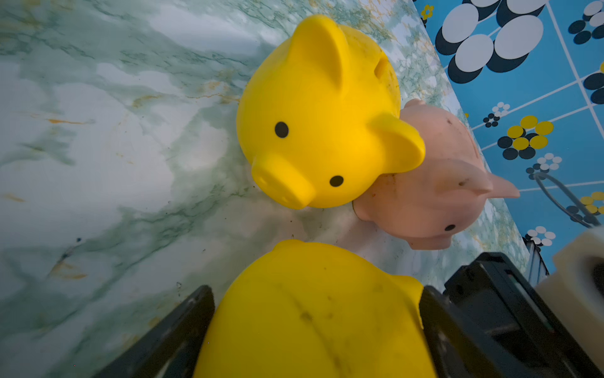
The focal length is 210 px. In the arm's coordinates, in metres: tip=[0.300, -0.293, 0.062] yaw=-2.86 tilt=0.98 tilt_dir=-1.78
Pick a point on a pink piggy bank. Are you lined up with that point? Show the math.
Pink piggy bank: at (424, 203)
Spot straight below the gripper: (312, 298)
Gap right in the image ≈ 0.096 m
Gap up in the image ≈ 0.051 m
Image right, in the arm's axes = (cos(yaw), sin(yaw)) = (cos(-2.86), sin(-2.86)) = (-0.961, -0.278)
Image up, in the arm's axes = (-sin(yaw), cos(yaw)) = (0.278, -0.961)
Move = gap right × image right + gap up × image up = 0.096 × (-0.961, -0.278) + 0.051 × (0.278, -0.961) = (-0.078, -0.076) m
New position = tip + move = (0.300, -0.293) + (-0.078, -0.076) = (0.222, -0.369) m
Distance to move = √((-0.078)² + (-0.076)²) = 0.109 m
Lined up (within 0.02 m)? 0.109 ≥ 0.02, so no
